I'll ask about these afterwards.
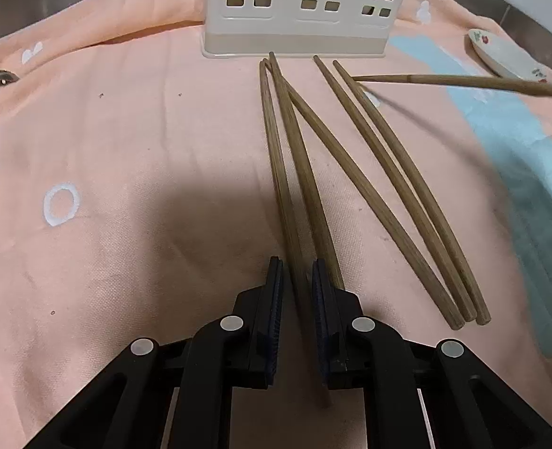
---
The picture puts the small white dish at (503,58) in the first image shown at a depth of 34 centimeters.
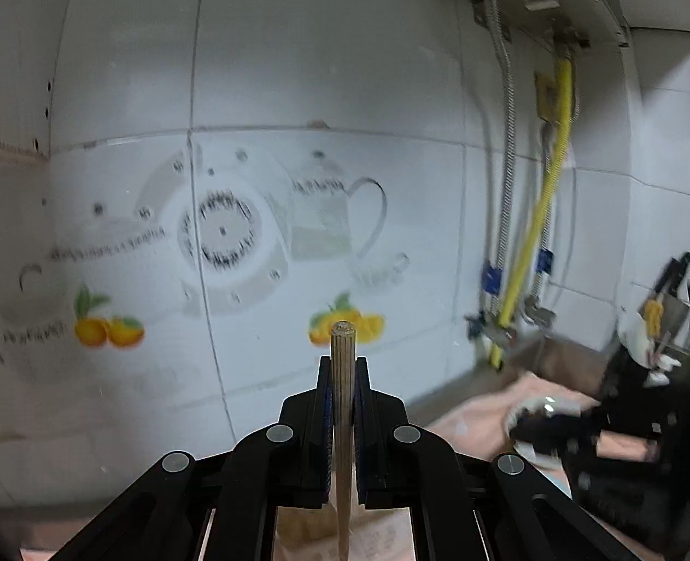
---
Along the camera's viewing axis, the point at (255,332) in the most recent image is 31 centimeters out.
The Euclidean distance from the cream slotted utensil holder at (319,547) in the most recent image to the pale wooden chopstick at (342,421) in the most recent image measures 23 centimeters.
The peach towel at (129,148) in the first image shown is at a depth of 15 centimeters.
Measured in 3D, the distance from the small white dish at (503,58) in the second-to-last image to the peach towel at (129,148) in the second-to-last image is 58 centimeters.
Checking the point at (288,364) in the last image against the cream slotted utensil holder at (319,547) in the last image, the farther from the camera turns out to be the point at (288,364) in the last image.
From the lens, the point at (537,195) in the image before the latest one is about 18 centimeters away.
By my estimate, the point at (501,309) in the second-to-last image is 13 centimeters from the camera.
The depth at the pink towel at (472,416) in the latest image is 52 centimeters.
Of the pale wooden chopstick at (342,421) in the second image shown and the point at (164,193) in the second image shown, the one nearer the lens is the pale wooden chopstick at (342,421) in the second image shown.
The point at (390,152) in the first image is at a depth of 18 centimeters.
